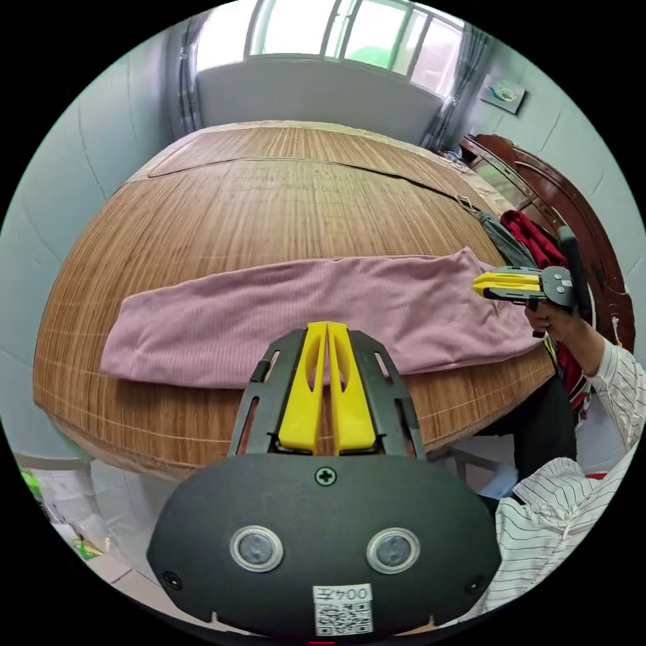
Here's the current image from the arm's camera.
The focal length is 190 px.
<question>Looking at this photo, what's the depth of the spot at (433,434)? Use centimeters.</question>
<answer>22.3 cm</answer>
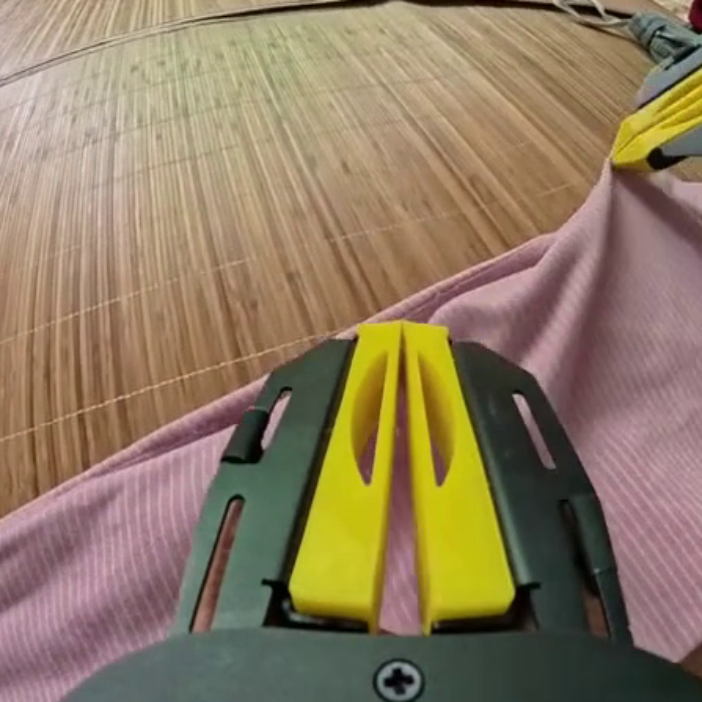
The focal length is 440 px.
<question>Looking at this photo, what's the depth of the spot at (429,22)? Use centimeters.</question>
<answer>45.4 cm</answer>
